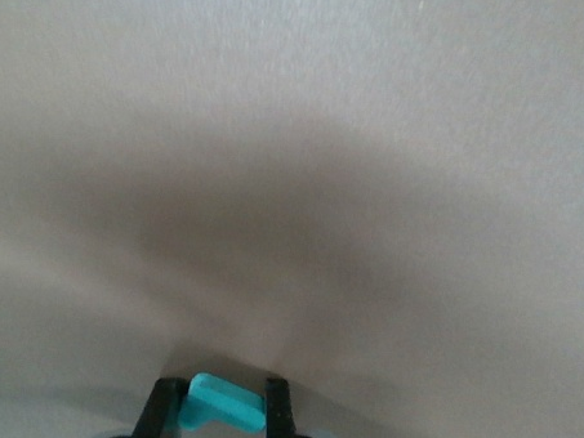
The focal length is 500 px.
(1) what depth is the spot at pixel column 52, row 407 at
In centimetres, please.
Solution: I'd estimate 15.2 cm.
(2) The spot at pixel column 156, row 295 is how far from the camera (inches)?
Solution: Approximately 5.7 in.
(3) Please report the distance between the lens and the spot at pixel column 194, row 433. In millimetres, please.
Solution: Roughly 156 mm.
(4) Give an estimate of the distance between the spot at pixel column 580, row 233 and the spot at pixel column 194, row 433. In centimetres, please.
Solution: That's roughly 13.0 cm.
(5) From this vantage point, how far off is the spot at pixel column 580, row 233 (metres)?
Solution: Around 0.148 m.
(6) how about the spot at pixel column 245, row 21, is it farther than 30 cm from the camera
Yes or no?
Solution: No
